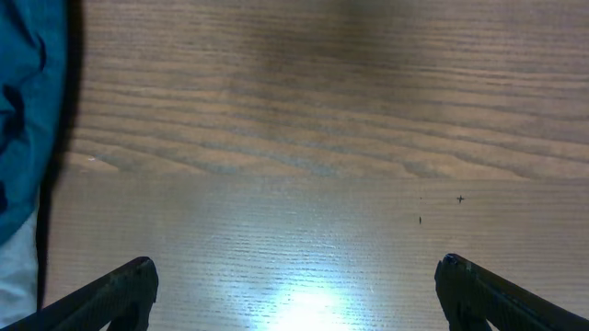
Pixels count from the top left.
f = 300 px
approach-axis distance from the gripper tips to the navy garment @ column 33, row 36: 171 mm
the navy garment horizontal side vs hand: left
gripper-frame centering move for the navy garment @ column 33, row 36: left by 197 mm and up by 62 mm
